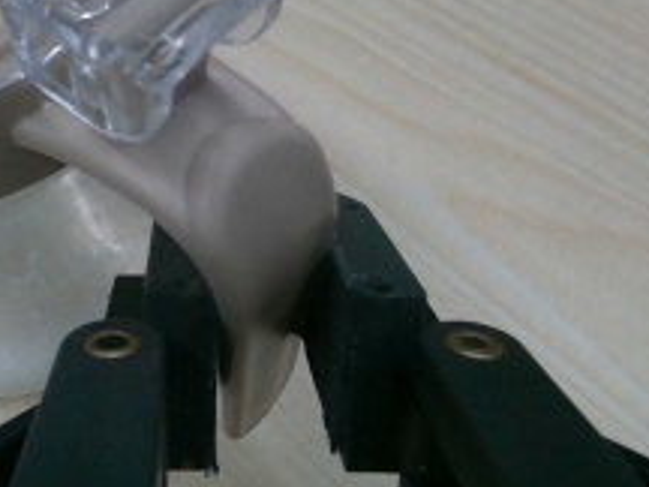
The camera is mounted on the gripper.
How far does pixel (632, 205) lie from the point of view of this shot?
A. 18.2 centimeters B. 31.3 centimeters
A
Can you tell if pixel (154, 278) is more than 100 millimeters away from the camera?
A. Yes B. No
B
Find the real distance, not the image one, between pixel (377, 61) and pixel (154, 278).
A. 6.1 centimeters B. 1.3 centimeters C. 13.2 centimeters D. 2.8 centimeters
C
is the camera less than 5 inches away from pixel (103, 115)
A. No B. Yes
B
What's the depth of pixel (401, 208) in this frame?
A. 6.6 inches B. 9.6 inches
A
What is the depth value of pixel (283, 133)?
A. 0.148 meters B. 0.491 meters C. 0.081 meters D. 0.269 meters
C
